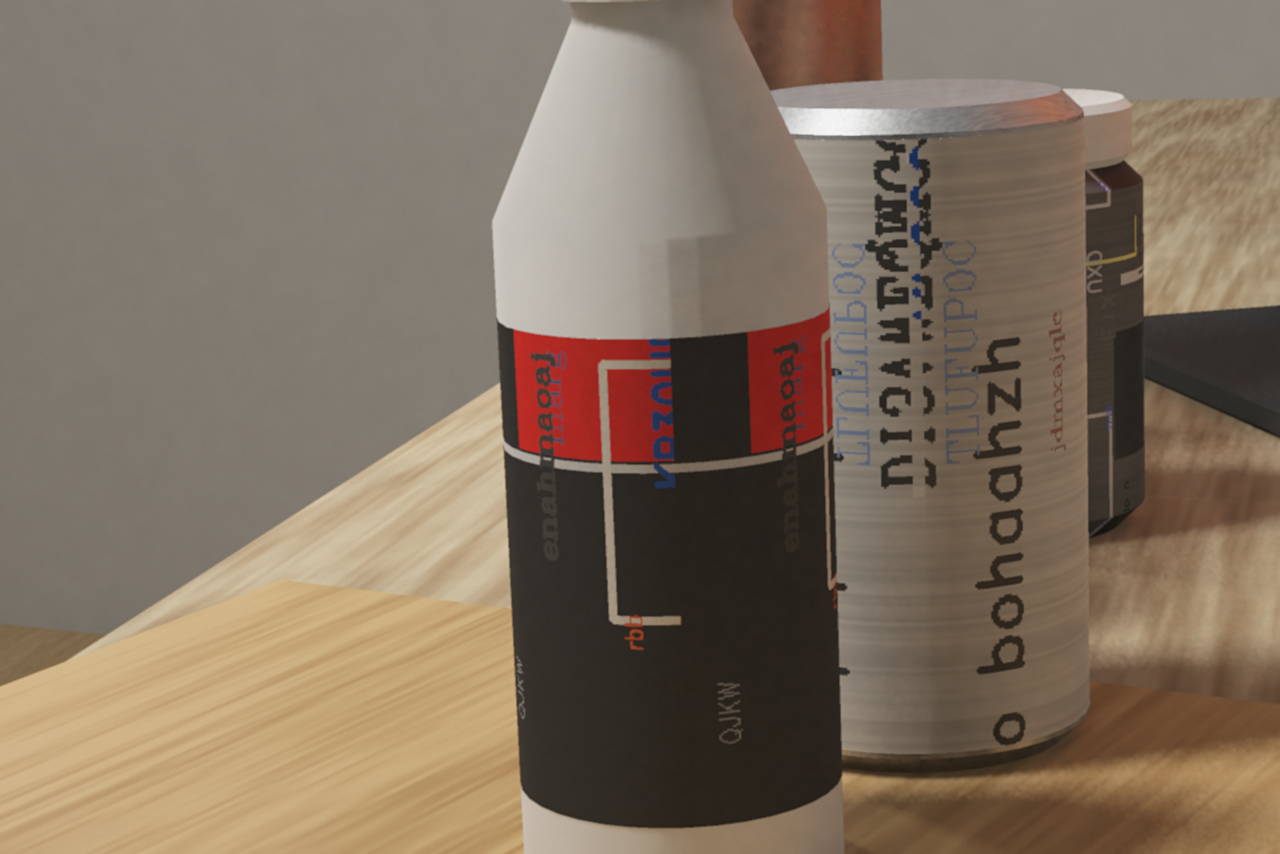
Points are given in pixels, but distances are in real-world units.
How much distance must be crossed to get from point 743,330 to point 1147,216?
0.833 meters

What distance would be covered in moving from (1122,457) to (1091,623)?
80 mm

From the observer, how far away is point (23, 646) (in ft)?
12.625

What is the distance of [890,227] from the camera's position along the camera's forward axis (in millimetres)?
508

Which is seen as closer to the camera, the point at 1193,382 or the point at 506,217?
the point at 506,217

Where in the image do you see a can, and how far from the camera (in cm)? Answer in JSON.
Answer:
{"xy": [955, 413], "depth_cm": 51.5}

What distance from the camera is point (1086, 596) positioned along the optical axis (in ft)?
1.790

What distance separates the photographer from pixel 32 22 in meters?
3.742

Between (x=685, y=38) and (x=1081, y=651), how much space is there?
0.514 feet

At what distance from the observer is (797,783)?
1.542 ft

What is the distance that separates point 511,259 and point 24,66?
342.1 cm

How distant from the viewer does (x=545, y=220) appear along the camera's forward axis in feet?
1.484

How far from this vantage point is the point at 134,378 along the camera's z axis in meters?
3.784

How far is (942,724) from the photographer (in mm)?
526

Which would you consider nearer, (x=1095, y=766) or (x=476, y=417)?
(x=1095, y=766)

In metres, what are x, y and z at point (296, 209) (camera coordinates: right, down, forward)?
(-0.430, -0.272, 3.623)

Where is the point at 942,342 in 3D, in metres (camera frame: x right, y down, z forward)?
(0.053, -0.015, 0.512)

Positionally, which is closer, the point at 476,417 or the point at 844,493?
the point at 844,493
